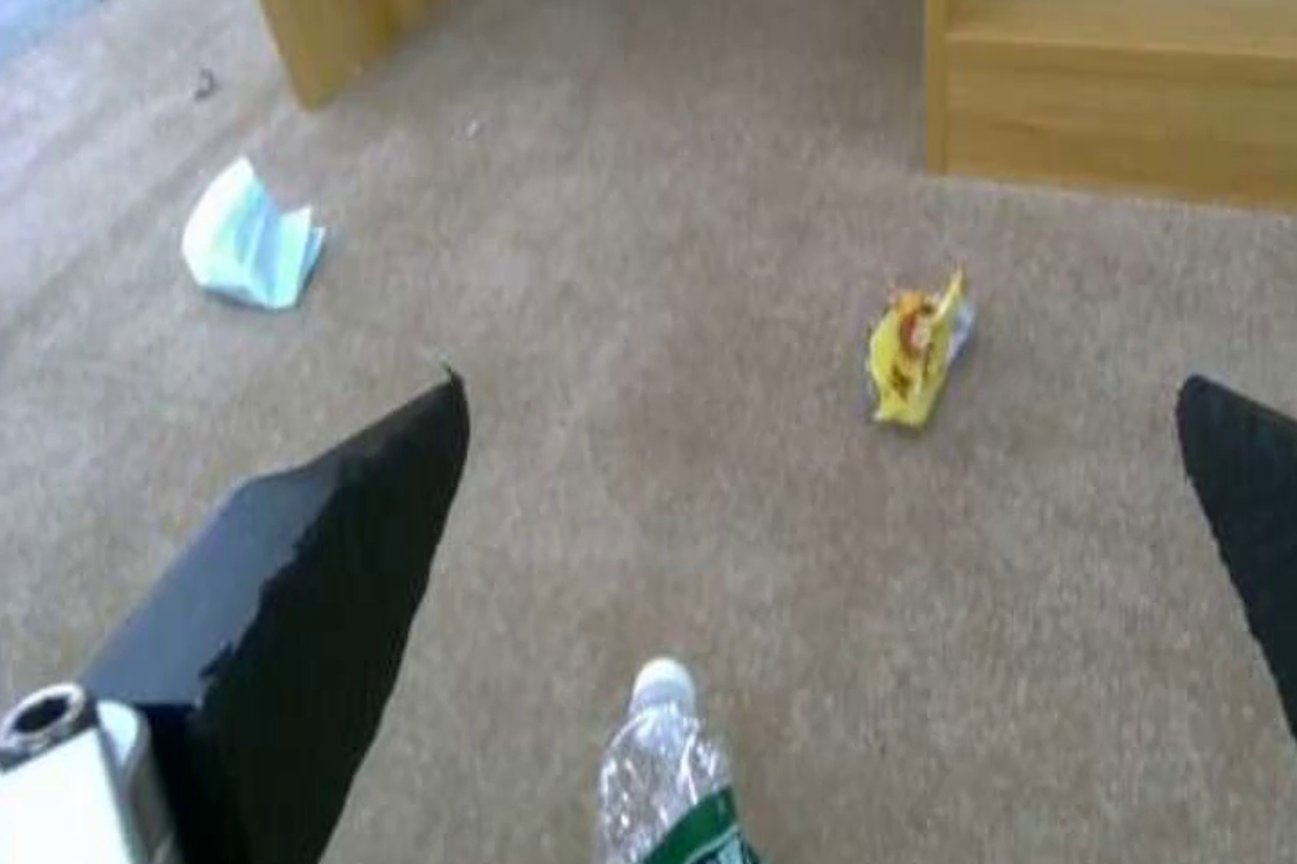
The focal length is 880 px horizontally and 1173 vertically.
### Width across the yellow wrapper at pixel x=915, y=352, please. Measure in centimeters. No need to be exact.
5 centimeters

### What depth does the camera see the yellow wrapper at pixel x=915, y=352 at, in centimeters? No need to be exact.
Approximately 55 centimeters.

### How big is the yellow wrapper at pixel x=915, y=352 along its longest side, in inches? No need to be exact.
Maybe 3 inches.

